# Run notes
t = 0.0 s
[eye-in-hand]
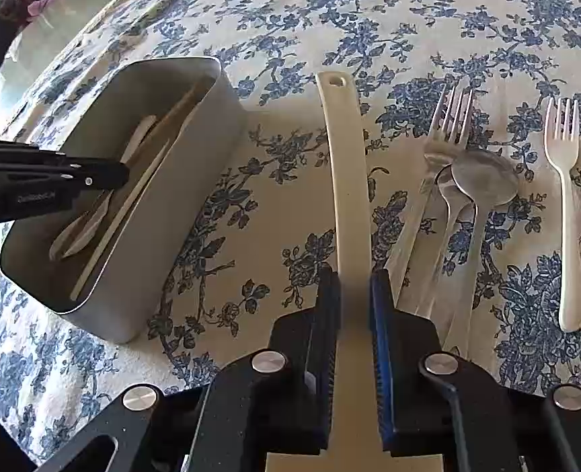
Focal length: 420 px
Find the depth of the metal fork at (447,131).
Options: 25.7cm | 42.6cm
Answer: 25.7cm
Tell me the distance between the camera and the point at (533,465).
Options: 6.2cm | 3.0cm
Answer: 6.2cm
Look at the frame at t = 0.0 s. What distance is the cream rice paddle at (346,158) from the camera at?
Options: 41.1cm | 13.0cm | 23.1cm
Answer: 13.0cm
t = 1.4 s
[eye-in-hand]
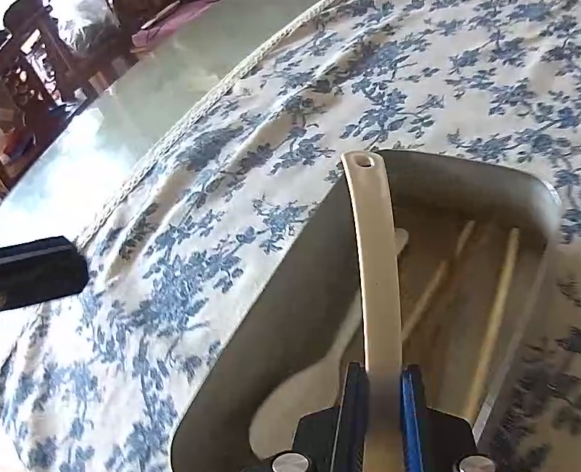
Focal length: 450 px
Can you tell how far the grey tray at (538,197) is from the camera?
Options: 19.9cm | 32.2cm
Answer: 19.9cm
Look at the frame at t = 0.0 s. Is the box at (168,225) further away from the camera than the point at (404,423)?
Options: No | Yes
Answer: Yes
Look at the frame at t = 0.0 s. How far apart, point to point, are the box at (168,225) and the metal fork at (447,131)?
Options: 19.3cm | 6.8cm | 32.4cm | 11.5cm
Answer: 19.3cm
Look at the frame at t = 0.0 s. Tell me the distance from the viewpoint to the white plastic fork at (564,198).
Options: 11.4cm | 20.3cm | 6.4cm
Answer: 20.3cm
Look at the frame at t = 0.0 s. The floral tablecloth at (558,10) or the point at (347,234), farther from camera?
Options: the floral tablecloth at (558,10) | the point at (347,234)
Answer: the floral tablecloth at (558,10)
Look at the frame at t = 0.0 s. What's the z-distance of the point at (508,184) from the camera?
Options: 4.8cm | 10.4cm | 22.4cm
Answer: 22.4cm
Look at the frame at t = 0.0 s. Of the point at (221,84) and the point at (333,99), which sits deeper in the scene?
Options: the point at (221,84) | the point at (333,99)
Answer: the point at (221,84)
